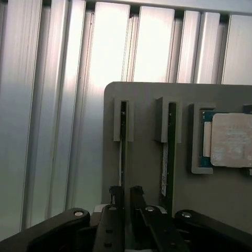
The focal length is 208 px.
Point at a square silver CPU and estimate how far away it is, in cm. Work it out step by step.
Position in the image: (234, 139)
Edges: (236, 167), (239, 113)
Apparent size = sqrt((239 - 236)^2 + (167 - 113)^2) = 54 px
Real size: about 4.3 cm
Depth = focal length * real size / apparent size = 208 * 4.3 / 54 = 16.6 cm
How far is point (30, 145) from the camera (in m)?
0.187
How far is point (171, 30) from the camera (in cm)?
18.2
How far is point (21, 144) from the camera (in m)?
0.187
